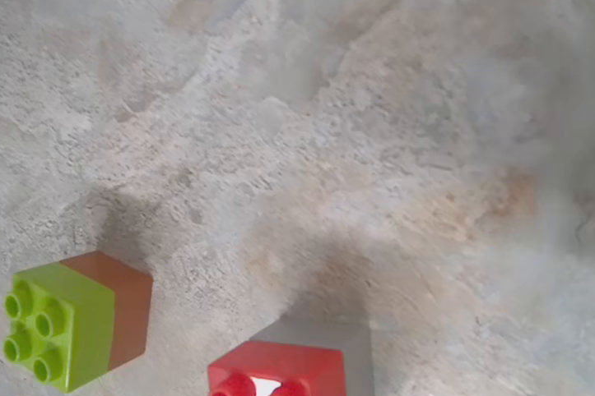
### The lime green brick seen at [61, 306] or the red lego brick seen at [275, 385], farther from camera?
The lime green brick

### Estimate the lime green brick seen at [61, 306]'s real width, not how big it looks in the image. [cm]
4 centimeters

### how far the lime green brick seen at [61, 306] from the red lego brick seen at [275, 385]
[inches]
3 inches

